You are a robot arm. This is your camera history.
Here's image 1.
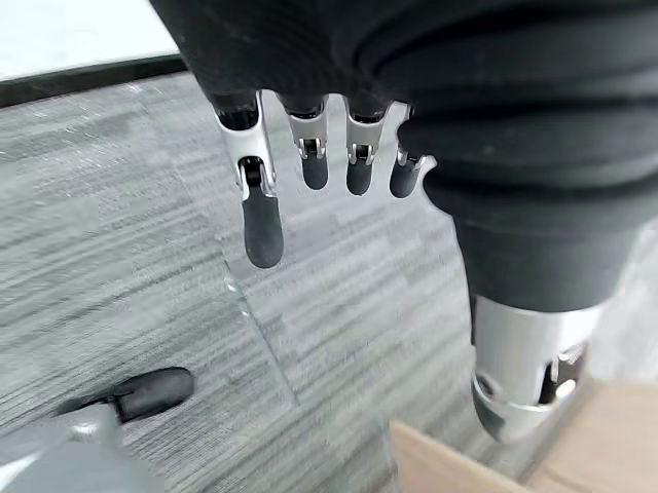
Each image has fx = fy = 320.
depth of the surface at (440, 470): 514 millimetres.
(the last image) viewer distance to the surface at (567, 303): 59 millimetres.
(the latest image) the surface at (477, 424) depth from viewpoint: 757 millimetres.
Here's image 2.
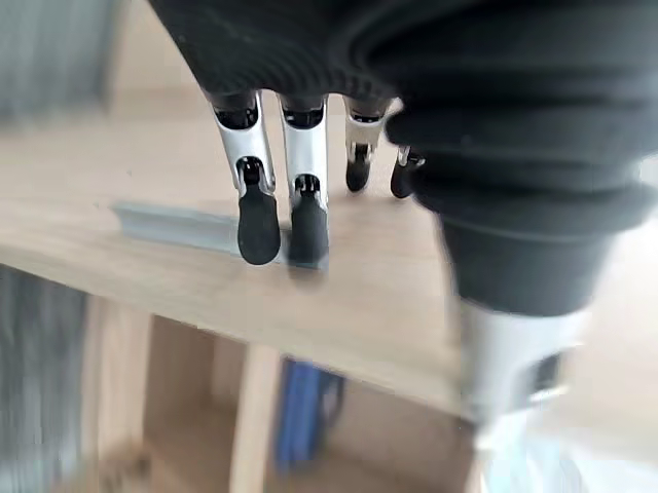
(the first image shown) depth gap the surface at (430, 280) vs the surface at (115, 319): 248 millimetres.
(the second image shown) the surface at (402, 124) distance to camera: 62 millimetres.
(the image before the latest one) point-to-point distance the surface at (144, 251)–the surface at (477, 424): 793 millimetres.
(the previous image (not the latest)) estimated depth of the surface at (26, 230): 494 millimetres.
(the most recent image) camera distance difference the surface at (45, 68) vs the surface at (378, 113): 431 millimetres.
